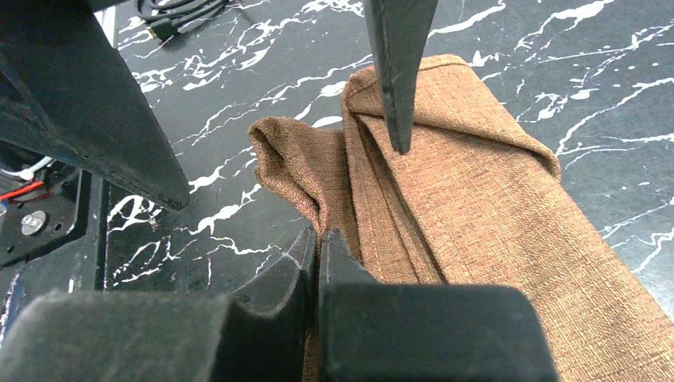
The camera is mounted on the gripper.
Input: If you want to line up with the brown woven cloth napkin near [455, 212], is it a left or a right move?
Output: right
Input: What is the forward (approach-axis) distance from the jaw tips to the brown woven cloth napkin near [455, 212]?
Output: 0.014 meters
